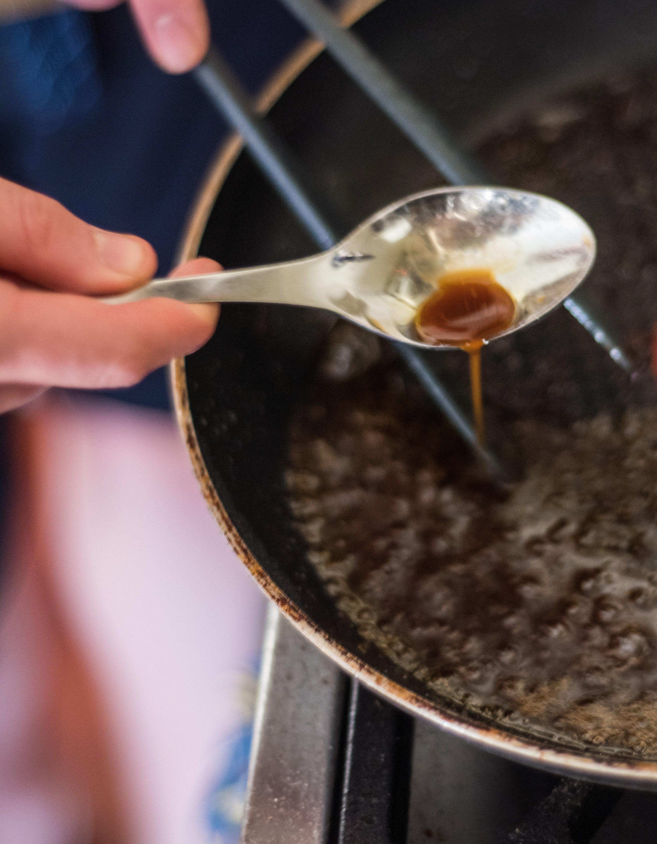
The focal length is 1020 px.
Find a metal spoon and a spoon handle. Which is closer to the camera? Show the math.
Metal spoon: at (418, 262), depth: about 23.8 cm
Spoon handle: at (236, 285), depth: about 21.3 cm
Depths: 21.3 < 23.8
Answer: spoon handle
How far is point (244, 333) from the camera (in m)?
0.255
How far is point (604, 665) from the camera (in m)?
0.213
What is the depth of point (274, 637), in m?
0.230
